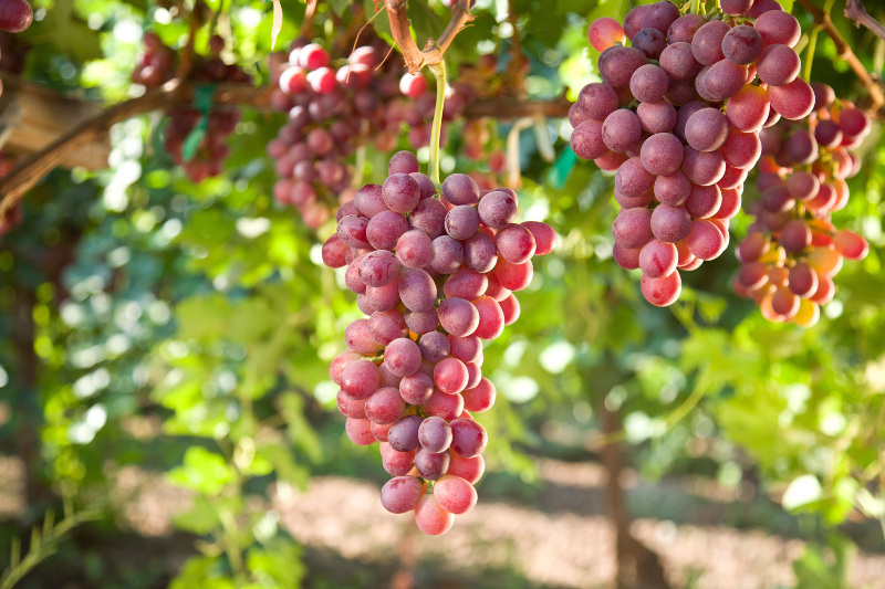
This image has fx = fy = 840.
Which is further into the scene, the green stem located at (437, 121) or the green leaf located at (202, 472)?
The green leaf is the farther one.

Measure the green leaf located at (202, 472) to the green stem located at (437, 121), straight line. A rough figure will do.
Close to 102 centimeters.

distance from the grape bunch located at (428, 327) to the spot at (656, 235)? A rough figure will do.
It comes to 13 centimeters.

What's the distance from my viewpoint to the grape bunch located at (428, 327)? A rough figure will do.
About 46 centimeters.

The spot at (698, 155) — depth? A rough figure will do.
Approximately 45 centimeters.

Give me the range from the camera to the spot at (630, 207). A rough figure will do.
47 centimeters from the camera.

